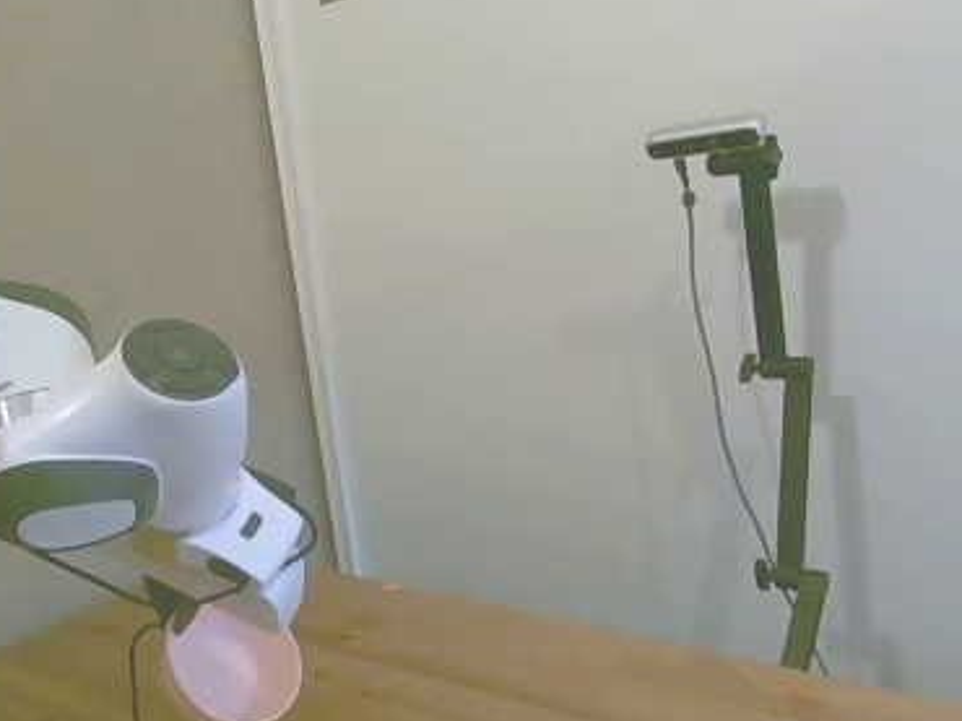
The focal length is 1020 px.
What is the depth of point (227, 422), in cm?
62.3
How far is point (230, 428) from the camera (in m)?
0.628
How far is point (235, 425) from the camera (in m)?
0.632
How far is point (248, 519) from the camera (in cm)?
71.8
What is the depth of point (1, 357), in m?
0.627
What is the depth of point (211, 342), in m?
0.625
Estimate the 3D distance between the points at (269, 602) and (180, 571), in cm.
8.2
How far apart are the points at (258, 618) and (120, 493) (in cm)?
20.0
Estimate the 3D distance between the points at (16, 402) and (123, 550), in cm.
20.8
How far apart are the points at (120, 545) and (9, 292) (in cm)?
21.8
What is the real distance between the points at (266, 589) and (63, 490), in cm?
18.4
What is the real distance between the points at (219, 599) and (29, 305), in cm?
25.9
